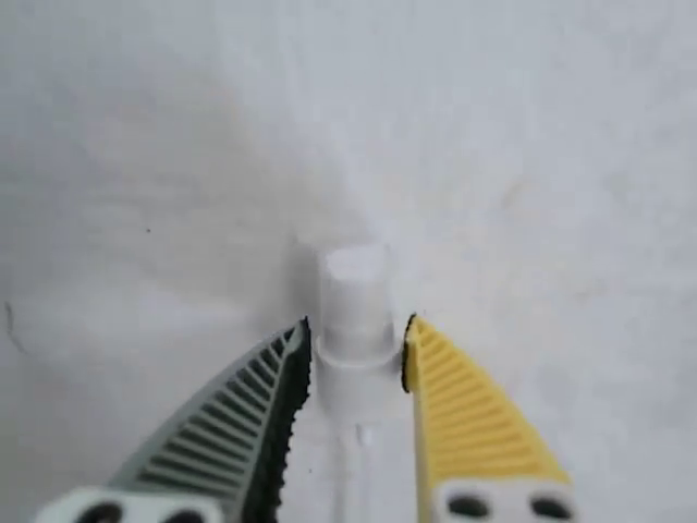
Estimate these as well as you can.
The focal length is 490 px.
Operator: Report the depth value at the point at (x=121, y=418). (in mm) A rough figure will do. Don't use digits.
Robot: one hundred fifty-one millimetres
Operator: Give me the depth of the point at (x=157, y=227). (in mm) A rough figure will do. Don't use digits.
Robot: one hundred thirty-one millimetres
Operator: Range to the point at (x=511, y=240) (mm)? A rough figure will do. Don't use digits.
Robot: one hundred thirty-seven millimetres
